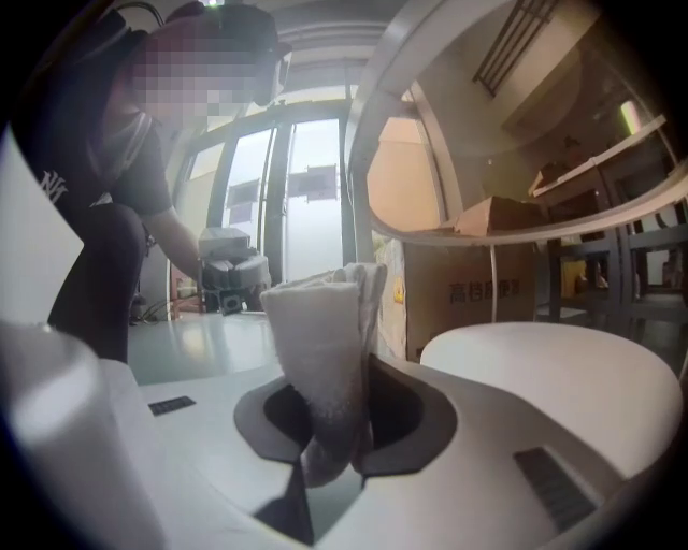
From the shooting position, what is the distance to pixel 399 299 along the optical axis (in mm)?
569

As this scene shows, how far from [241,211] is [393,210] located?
66.81 inches

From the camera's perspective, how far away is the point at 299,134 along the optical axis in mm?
1630

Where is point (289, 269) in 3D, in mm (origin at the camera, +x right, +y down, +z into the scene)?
(-571, -44, 1551)

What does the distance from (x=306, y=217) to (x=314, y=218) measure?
0.262 ft

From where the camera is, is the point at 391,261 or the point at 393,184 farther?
the point at 393,184

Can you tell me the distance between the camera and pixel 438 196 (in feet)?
5.16

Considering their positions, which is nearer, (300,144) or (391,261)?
(391,261)

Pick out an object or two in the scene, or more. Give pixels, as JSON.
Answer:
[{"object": "cloth", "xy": [323, 356]}]

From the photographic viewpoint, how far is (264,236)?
1.53 metres

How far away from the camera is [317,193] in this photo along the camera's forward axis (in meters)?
1.58

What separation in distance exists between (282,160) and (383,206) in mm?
1279

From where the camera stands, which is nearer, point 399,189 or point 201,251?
point 201,251

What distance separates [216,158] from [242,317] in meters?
2.34

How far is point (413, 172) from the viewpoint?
1.61 m

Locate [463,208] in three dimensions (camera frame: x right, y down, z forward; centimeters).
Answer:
(108.3, -60.2, 126.0)

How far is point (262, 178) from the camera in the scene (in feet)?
5.16

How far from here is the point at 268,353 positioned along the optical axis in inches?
26.86
